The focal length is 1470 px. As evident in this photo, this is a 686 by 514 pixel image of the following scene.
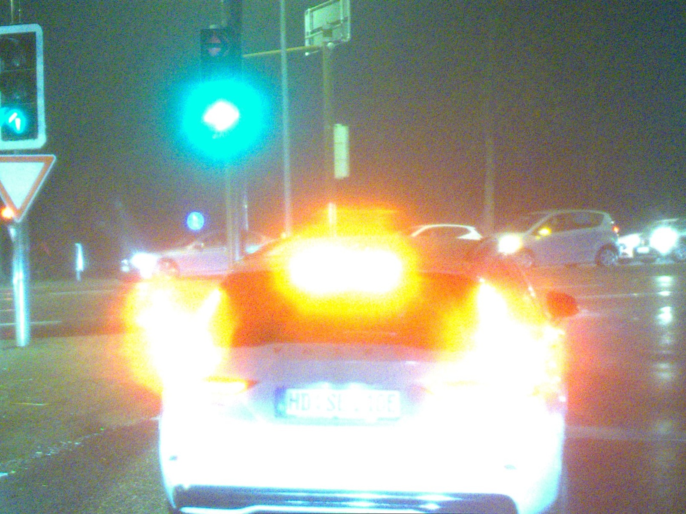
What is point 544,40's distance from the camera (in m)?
53.0

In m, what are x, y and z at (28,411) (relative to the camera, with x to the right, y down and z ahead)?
(-2.32, 1.13, 10.89)

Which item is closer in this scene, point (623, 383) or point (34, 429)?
point (34, 429)

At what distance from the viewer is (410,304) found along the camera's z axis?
600 centimetres

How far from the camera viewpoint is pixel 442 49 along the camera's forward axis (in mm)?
51017

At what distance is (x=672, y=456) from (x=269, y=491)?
4.39 m

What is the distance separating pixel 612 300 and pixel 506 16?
2901cm

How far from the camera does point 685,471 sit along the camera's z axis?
9.07m

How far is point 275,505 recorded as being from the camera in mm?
5884

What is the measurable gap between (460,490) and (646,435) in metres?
4.83

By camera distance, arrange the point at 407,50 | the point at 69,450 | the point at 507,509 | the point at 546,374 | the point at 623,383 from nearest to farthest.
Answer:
the point at 507,509 → the point at 546,374 → the point at 69,450 → the point at 623,383 → the point at 407,50

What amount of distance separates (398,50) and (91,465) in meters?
56.2

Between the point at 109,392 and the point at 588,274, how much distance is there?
22.8 m

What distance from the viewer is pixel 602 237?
37.5 metres

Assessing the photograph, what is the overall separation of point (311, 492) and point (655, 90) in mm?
60819

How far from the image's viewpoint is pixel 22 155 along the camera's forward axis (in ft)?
53.1

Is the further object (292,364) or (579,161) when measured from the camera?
(579,161)

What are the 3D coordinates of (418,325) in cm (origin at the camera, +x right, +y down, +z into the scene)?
(33, 29, 633)

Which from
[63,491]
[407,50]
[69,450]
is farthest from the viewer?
[407,50]

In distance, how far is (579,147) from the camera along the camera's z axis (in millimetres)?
64575

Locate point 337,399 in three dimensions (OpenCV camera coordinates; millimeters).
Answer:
(-23, 582, 6041)

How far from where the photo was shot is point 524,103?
50264mm

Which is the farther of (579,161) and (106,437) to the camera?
(579,161)
